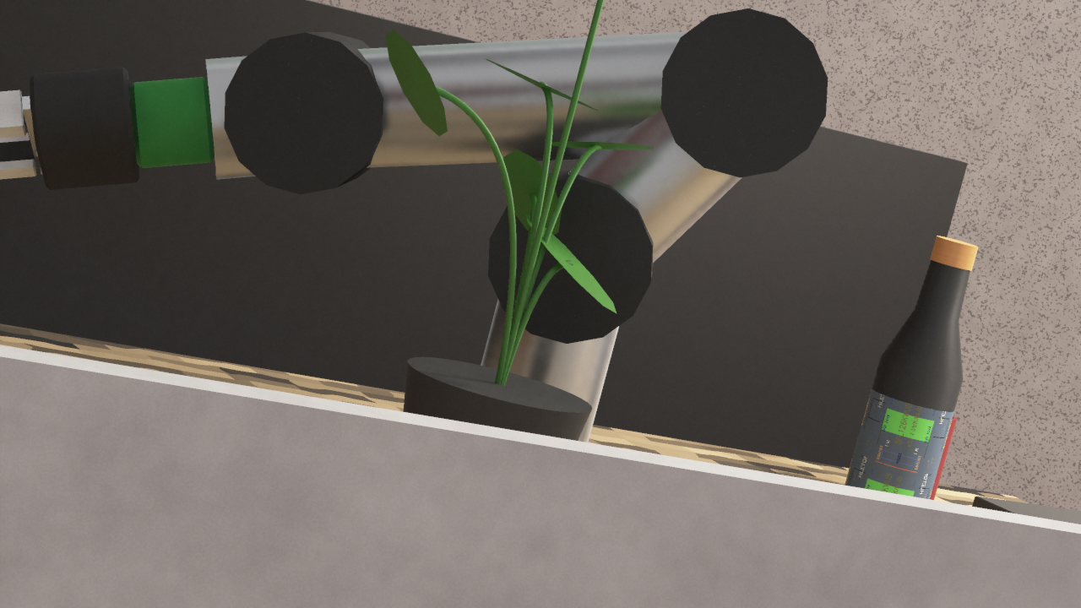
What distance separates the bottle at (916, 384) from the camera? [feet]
About 6.0 ft

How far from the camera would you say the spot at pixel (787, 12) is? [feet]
About 18.0 ft

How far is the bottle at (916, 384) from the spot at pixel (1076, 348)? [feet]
About 12.4 ft

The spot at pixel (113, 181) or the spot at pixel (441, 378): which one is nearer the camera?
The spot at pixel (441, 378)

